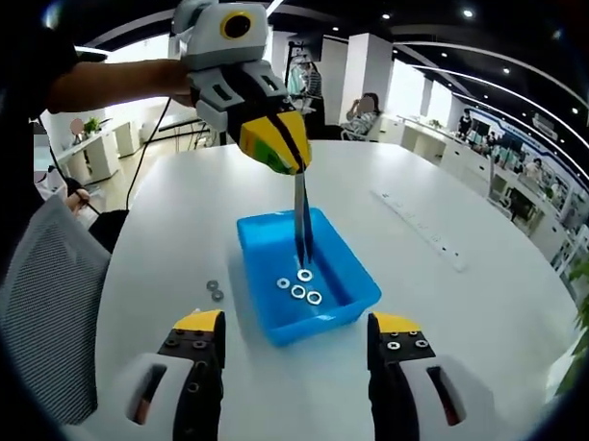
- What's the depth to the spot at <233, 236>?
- 0.31 meters.
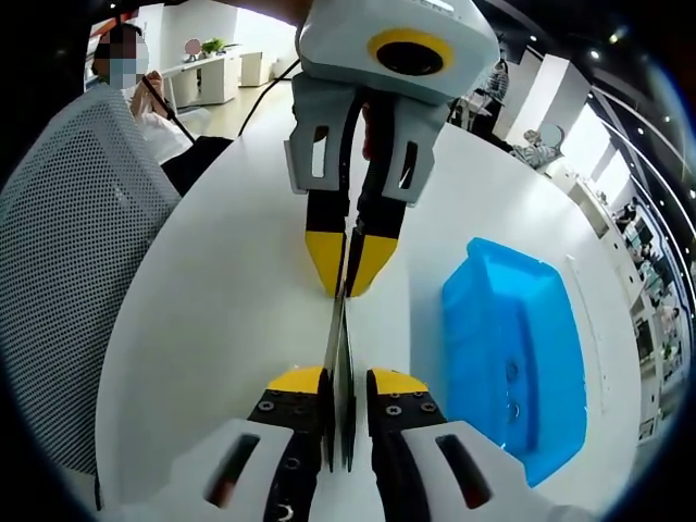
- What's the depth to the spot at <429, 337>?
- 0.15 meters.
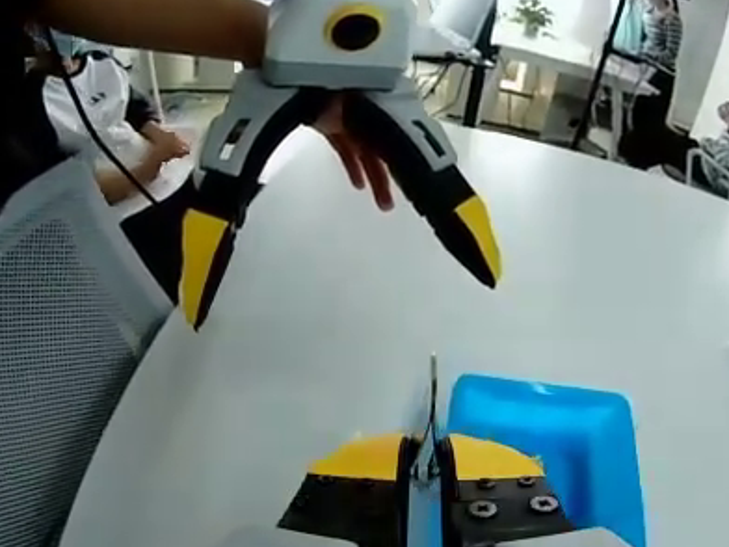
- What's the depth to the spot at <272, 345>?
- 0.30 meters.
